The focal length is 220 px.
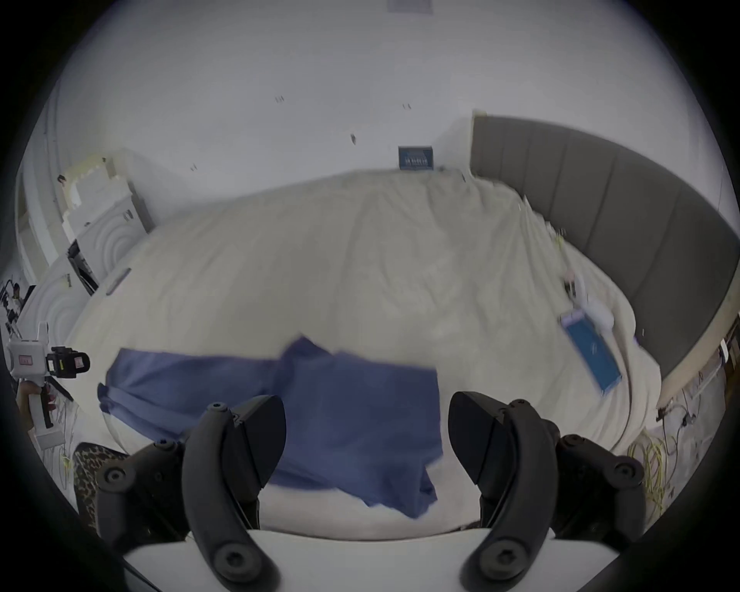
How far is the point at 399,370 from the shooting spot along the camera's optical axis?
10.28 inches

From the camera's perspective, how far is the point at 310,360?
28.0cm

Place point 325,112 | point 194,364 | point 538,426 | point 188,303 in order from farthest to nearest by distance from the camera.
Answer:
point 325,112, point 188,303, point 194,364, point 538,426

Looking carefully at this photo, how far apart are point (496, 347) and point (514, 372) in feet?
0.146

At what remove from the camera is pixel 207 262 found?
482 mm

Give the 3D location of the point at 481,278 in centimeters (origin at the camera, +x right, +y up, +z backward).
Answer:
(19.3, 3.2, -35.2)

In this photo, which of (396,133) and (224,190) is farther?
(224,190)

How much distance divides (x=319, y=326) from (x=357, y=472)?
206mm

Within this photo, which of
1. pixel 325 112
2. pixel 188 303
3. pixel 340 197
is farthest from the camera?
pixel 325 112

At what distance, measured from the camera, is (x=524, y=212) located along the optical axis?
19.00 inches

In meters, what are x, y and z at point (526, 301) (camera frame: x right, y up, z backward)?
(0.260, -0.009, -0.307)

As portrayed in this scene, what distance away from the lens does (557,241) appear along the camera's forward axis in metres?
0.383

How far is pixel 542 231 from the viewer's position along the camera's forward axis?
41.3 cm

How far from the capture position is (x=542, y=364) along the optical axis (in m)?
0.232

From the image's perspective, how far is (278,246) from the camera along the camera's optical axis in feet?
1.594

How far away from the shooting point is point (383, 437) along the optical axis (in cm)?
20.5

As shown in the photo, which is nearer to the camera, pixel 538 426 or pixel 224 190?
pixel 538 426

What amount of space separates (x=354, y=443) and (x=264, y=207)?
80.5 cm

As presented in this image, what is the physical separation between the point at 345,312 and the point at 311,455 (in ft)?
0.675

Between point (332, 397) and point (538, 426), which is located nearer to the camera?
point (538, 426)

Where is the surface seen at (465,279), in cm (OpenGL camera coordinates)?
(16.2, 3.0, -35.4)

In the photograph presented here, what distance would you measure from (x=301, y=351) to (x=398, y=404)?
5.89 inches

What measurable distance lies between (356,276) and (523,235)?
0.392 metres
